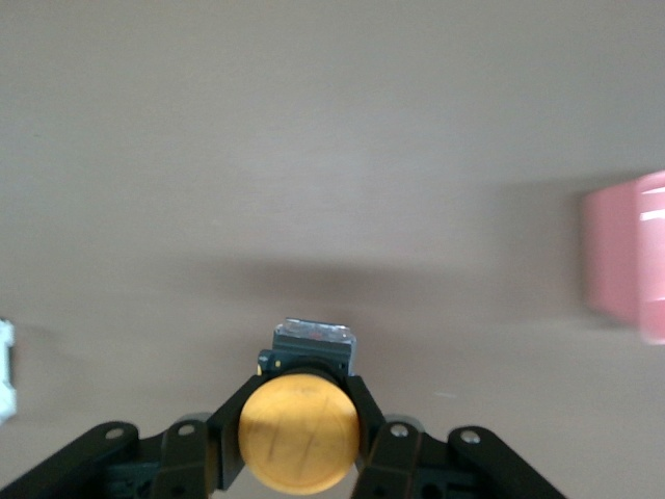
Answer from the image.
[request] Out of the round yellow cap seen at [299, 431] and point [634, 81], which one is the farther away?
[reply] Point [634, 81]
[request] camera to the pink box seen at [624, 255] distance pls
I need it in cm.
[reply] Approximately 27.3 centimeters
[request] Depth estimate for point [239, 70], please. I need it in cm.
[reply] Approximately 30.8 centimeters
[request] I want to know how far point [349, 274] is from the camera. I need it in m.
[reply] Approximately 0.321 meters
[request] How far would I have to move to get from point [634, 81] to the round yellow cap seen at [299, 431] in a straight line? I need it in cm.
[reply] Approximately 36.1 centimeters
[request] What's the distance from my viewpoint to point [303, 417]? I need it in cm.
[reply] Approximately 12.2 centimeters
